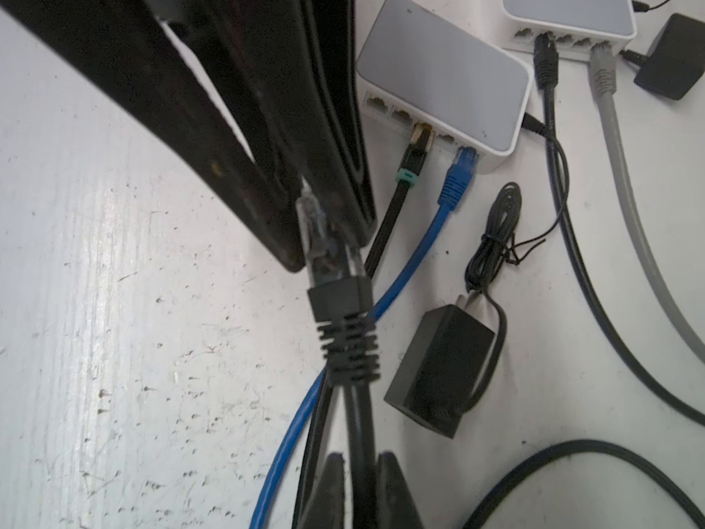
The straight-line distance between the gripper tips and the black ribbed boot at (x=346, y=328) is 4 centimeters.
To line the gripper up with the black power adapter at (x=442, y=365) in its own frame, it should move 4 centimeters right and 2 centimeters down.
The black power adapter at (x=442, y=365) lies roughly 8 centimeters from the fingertips.
